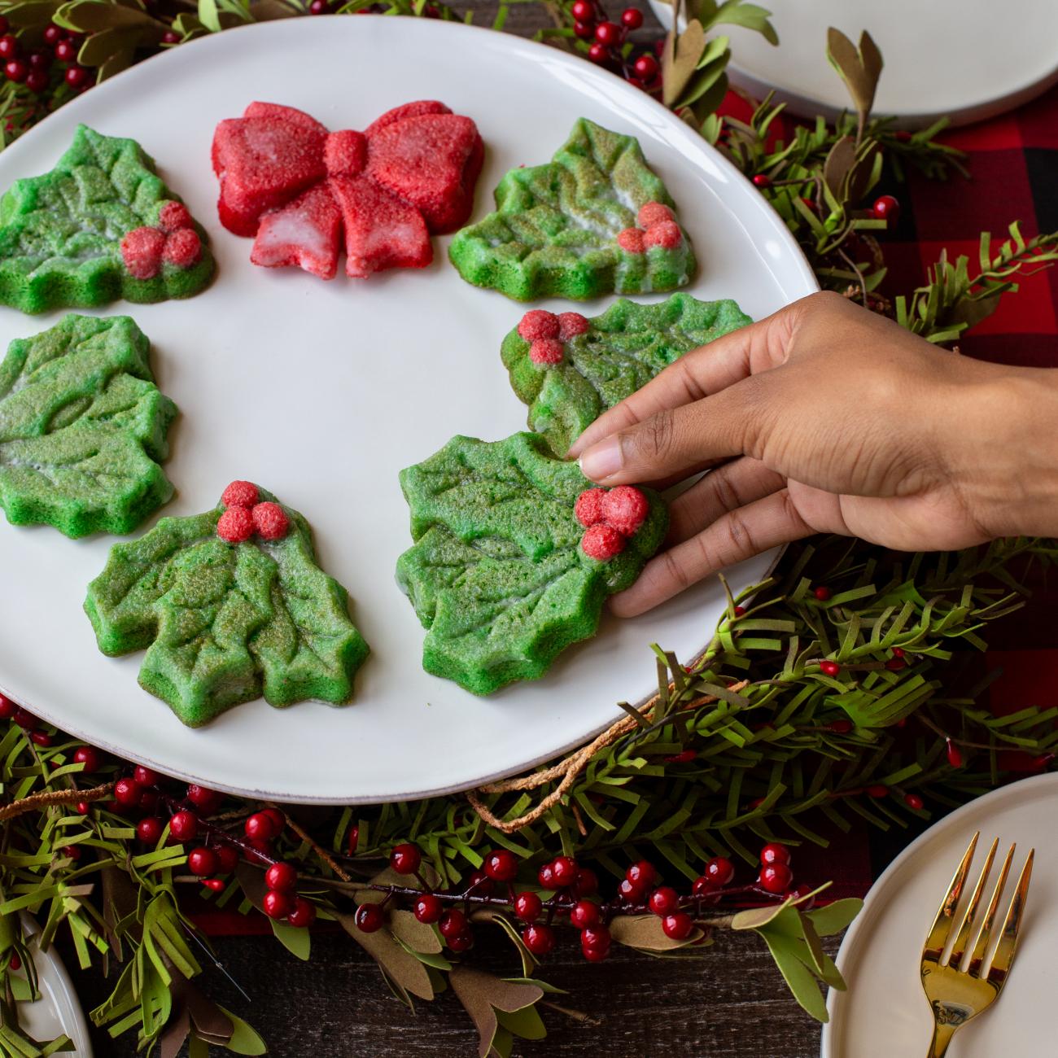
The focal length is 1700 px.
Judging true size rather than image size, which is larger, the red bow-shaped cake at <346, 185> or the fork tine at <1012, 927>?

red bow-shaped cake

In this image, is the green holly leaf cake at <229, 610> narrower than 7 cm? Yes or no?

No.

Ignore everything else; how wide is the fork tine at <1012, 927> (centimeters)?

0.5

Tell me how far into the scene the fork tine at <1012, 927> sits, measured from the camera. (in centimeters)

50.9

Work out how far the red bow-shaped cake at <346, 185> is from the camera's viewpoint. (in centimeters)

59.5

